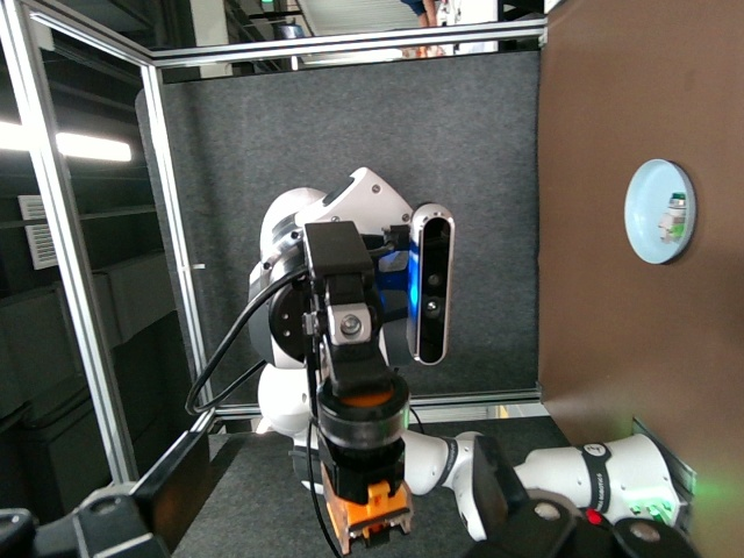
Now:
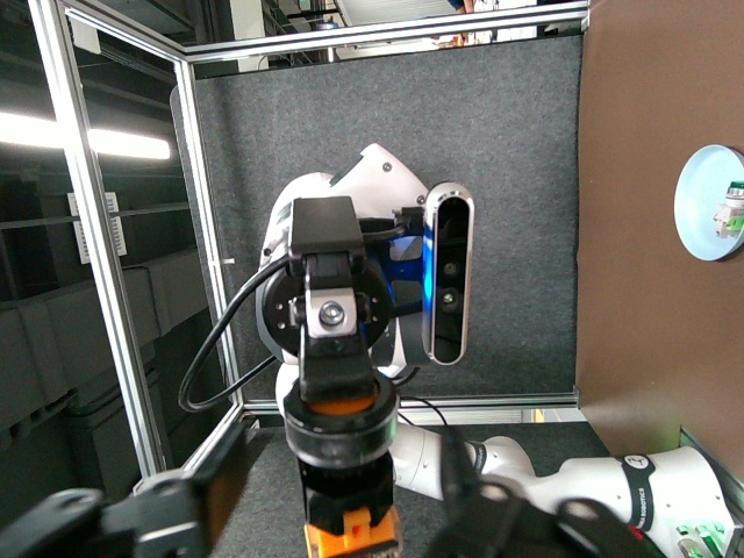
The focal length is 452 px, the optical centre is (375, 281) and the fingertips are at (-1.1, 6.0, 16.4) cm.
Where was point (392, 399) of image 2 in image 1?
[405, 394]
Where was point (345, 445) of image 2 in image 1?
[373, 430]
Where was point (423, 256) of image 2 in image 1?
[409, 268]
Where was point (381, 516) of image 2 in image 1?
[397, 488]
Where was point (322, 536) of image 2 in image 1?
[349, 506]
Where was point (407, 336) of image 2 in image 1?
[391, 340]
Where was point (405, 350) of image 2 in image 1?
[388, 352]
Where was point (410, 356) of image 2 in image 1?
[394, 357]
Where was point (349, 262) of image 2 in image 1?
[361, 281]
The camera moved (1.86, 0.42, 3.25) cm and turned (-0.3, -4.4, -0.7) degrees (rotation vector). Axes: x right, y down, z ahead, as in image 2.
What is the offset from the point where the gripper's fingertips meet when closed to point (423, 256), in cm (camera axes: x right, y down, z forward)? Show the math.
Same point in image 1: (409, 268)
Lens distortion: small
With the camera's turn undone = (409, 268) rotated by (0.3, 4.4, 0.7) degrees = (444, 266)
Parallax in x = 444 - 423 = 21 px
Pixels from centre = 444 - 375 = 69 px
Depth = (focal length * move right - pixels from centre * move ahead) / parallax = (452 * 1.86 - 69 * 3.25) / 21 = (840.72 - 224.25) / 21 = 616.47 / 21 = 29.4 cm
Right of the camera = (x - centre x) * depth / focal length = (423 - 375) * 29.4 / 452 = 3.1 cm
Down from the camera = (y - centre y) * depth / focal length = (256 - 281) * 29.4 / 452 = -1.6 cm
Offset = (right, down, depth) - fingertips = (3.1, -1.6, 29.4) - (-1.1, 6.0, 16.4) = (4.2, -7.6, 13.0) cm
Would the fingertips close on that exact spot? no
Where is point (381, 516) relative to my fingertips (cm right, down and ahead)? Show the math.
Same point in image 1: (397, 488)
Lens distortion: small
With the camera's turn undone = (397, 488) rotated by (0.3, 4.4, 0.7) degrees = (429, 487)
Parallax in x = 429 - 381 = 48 px
Pixels from centre = 429 - 375 = 54 px
Depth = (focal length * move right - pixels from centre * move ahead) / parallax = (452 * 1.86 - 54 * 3.25) / 48 = (840.72 - 175.5) / 48 = 665.22 / 48 = 13.9 cm
Right of the camera = (x - centre x) * depth / focal length = (381 - 375) * 13.9 / 452 = 0.2 cm
Down from the camera = (y - centre y) * depth / focal length = (516 - 281) * 13.9 / 452 = 7.2 cm
Offset = (right, down, depth) - fingertips = (0.2, 7.2, 13.9) - (-1.1, 6.0, 16.4) = (1.3, 1.2, -2.5) cm
Would the fingertips close on that exact spot? maybe
